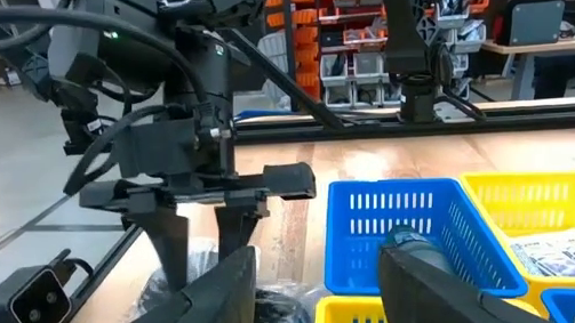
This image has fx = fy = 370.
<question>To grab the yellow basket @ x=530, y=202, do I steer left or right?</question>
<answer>right</answer>
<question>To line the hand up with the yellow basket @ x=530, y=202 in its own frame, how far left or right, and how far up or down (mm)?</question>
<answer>215 right, then 65 down</answer>
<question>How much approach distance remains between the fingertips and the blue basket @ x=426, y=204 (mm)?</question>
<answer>220</answer>
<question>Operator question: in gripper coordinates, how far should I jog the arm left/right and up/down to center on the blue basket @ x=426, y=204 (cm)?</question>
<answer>12.4 right, then 7.0 down</answer>
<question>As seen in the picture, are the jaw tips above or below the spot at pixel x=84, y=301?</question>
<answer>above</answer>
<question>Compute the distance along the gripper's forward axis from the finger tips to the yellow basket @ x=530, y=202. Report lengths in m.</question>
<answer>0.211</answer>
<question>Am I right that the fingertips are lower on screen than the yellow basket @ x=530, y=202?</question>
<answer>yes</answer>
